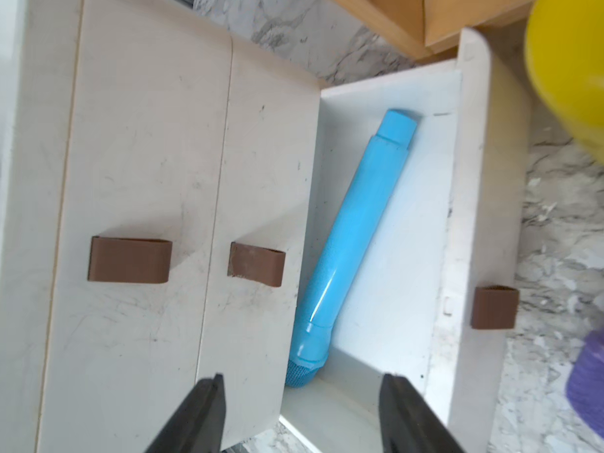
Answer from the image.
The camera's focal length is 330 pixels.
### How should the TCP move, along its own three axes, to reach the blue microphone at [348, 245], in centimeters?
4.5 cm to the right, then 5.9 cm down, then 17.2 cm forward

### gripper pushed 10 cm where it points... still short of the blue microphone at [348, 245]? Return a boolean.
true

